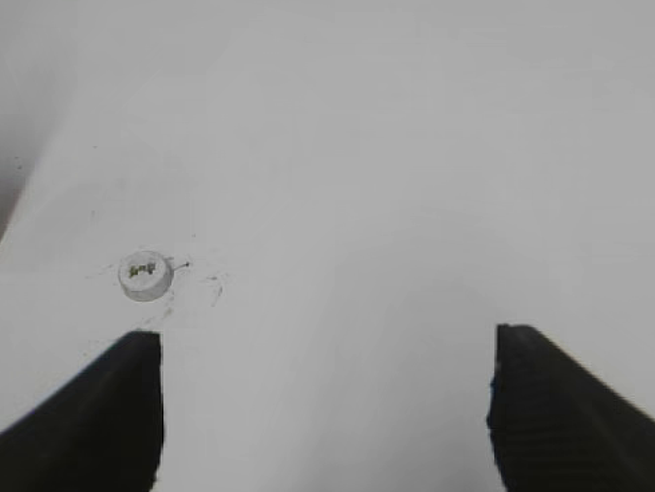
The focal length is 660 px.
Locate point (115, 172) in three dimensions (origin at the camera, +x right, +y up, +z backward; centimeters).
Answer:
(-14.4, 5.0, -45.1)

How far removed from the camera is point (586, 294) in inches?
15.50

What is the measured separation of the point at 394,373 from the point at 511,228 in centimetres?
12.9

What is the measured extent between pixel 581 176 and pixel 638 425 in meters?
0.394

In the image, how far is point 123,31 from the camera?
538mm

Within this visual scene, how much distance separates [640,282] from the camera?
398 millimetres

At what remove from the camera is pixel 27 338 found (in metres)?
0.378

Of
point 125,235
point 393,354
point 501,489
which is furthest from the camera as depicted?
point 125,235

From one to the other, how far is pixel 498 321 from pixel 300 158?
175 mm

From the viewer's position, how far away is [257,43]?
528mm

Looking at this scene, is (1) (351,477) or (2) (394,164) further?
(2) (394,164)

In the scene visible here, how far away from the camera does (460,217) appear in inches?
16.82

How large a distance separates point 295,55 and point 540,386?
46.1 centimetres

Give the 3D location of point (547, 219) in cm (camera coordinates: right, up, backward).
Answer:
(14.3, 1.7, -42.6)

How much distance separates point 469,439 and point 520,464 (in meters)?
0.250

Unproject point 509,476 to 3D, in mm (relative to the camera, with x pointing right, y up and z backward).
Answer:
(31, -39, -112)

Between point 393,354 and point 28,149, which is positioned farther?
point 28,149

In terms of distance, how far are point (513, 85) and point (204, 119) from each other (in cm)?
23.5

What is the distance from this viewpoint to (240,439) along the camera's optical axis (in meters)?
0.344

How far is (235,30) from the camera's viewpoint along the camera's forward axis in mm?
538

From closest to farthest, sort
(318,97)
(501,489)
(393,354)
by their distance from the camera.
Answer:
(501,489)
(393,354)
(318,97)

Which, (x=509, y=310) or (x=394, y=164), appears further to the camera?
(x=394, y=164)

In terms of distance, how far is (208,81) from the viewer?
19.83 inches
